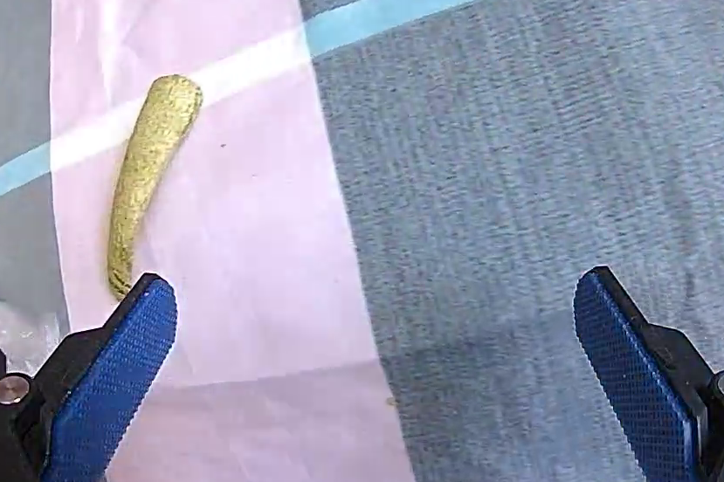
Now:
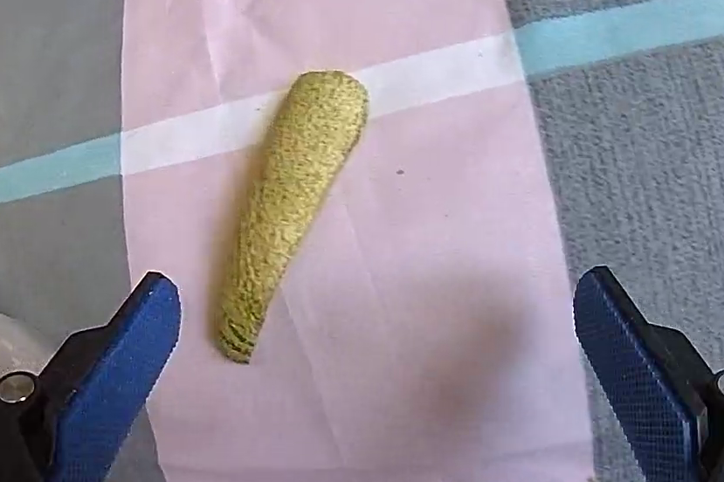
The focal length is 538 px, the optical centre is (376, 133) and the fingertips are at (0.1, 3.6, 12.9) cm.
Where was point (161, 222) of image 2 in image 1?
[76, 204]
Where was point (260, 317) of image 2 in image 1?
[128, 262]
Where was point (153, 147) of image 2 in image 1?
[70, 148]
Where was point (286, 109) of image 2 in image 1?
[144, 107]
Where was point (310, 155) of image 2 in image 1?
[152, 137]
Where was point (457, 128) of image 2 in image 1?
[261, 106]
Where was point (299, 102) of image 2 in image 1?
[150, 100]
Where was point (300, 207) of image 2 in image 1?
[146, 175]
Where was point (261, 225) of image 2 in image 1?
[124, 192]
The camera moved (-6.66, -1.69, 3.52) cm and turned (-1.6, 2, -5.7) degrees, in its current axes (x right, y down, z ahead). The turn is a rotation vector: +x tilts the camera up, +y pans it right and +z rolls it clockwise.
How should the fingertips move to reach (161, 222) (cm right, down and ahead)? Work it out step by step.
Same point in image 1: (76, 204)
Lens distortion: too large to triangulate
Estimated depth: about 16.1 cm
Right of the camera: about -6.9 cm
Down from the camera: about 2.9 cm
From the fingertips = (right, down, depth) - fingertips = (-6.9, 2.9, 16.1) - (0.1, 3.6, 12.9) = (-7.0, -0.7, 3.2) cm
Between the fingers? no
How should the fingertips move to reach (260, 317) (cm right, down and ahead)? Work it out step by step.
Same point in image 1: (128, 262)
Lens distortion: too large to triangulate
Estimated depth: about 13.9 cm
Right of the camera: about -3.2 cm
Down from the camera: about 5.0 cm
From the fingertips = (right, down, depth) - fingertips = (-3.2, 5.0, 13.9) - (0.1, 3.6, 12.9) = (-3.3, 1.4, 1.0) cm
Between the fingers? maybe
